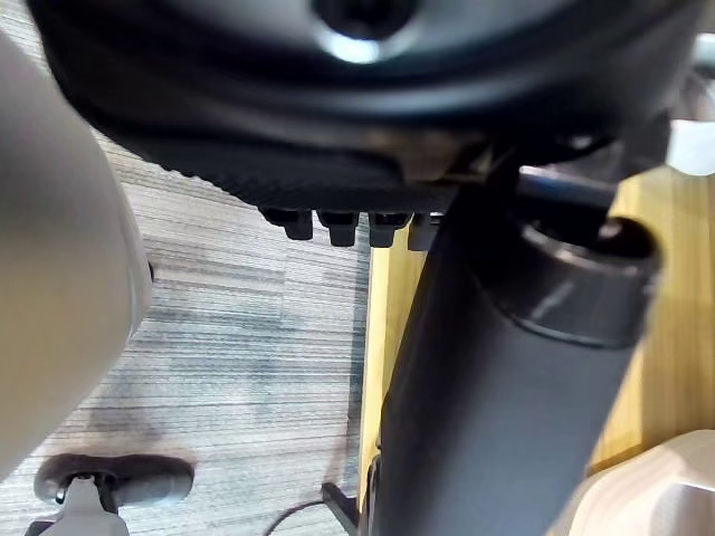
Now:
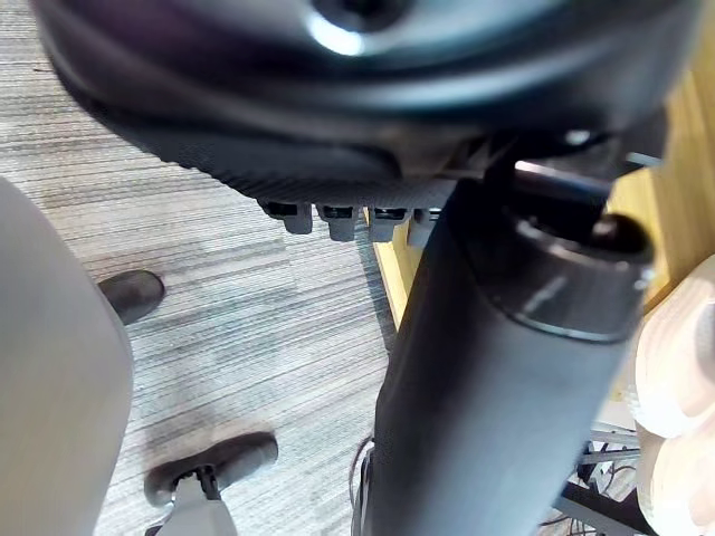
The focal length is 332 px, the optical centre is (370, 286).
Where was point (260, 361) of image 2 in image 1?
[213, 383]
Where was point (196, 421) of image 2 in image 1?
[121, 422]
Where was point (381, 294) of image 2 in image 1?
[361, 358]
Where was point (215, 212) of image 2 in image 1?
[231, 228]
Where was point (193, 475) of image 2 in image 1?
[91, 478]
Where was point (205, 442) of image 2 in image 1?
[120, 448]
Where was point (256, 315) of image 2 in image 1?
[229, 335]
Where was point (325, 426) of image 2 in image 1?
[252, 478]
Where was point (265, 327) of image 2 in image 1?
[232, 350]
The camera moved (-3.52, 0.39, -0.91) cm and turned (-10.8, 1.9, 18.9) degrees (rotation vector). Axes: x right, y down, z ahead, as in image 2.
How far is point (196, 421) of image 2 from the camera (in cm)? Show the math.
In image 1: (121, 422)
Lens distortion: small
Corrected for the turn = (121, 422) rotated by (10.8, -1.9, -18.9) degrees = (169, 426)
Disparity in x = 169 - 196 = -27 px
Pixels from centre = 169 - 370 = -201 px
Depth = (focal length * move right - pixels from centre * move ahead) / disparity = (332 * (-3.52) - (-201) * (-0.91)) / (-27) = (-1168.64 - 182.91) / (-27) = -1351.55 / (-27) = 50.1 cm
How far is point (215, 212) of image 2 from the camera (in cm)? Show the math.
In image 1: (231, 228)
Lens distortion: small
Corrected for the turn = (231, 228) rotated by (10.8, -1.9, -18.9) degrees = (190, 214)
Disparity in x = 190 - 215 = -25 px
Pixels from centre = 190 - 370 = -180 px
Depth = (focal length * move right - pixels from centre * move ahead) / disparity = (332 * (-3.52) - (-180) * (-0.91)) / (-25) = (-1168.64 - 163.8) / (-25) = -1332.44 / (-25) = 53.3 cm
